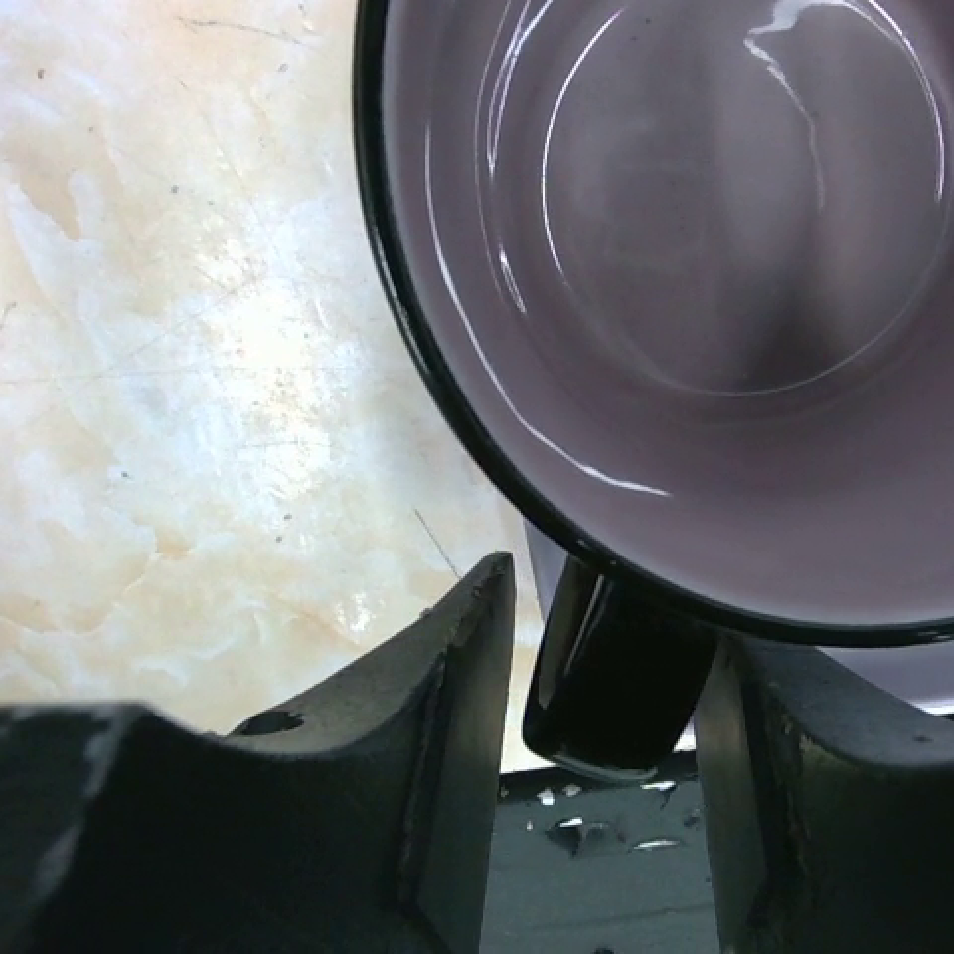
Question: What is the forward (approach-axis) distance from the jaw tips to the mauve cup? Report lengths in cm. Number only.
Answer: 3.9

Question: Which way is the mauve cup, left or right of the gripper jaws?
Answer: right

